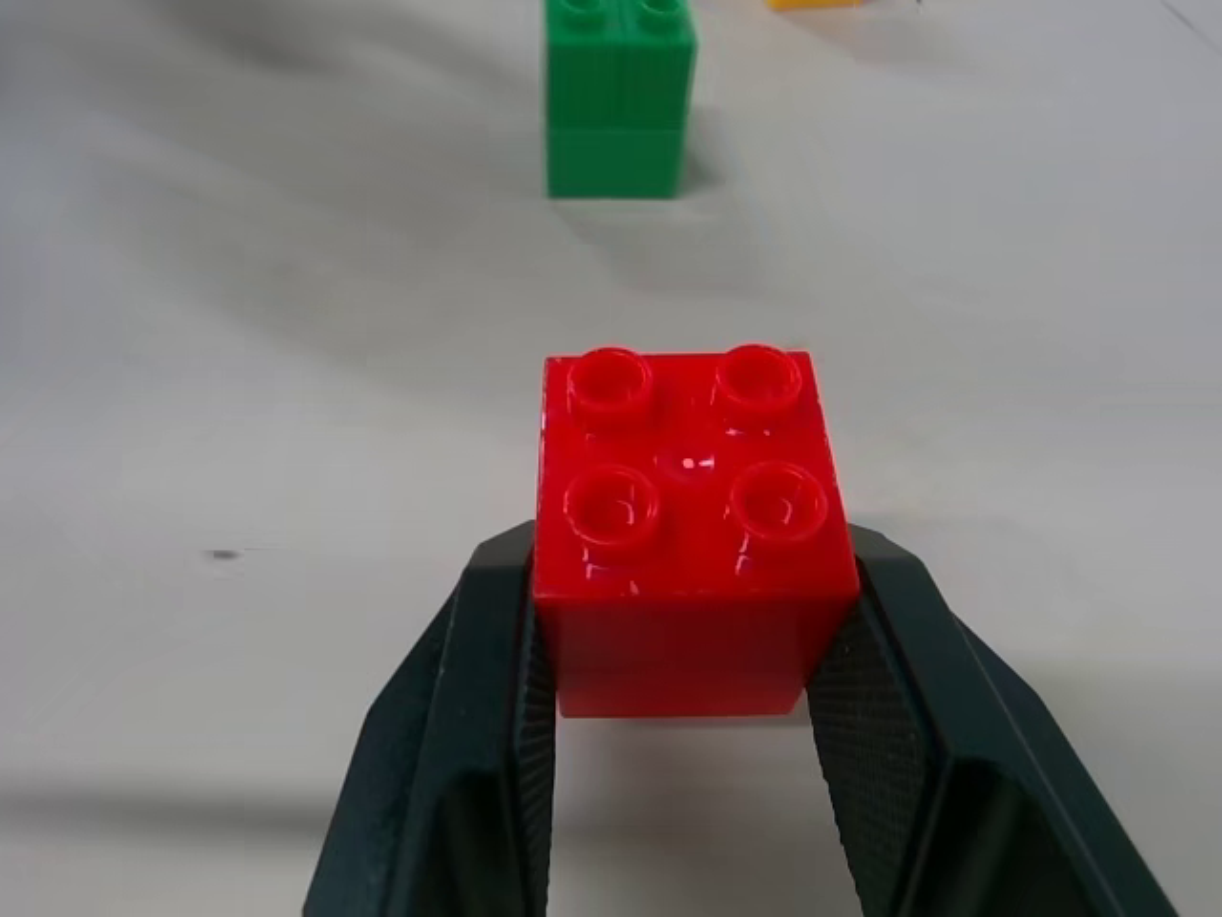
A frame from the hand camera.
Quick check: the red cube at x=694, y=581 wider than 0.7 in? yes
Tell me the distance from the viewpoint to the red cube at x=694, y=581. about 72 mm
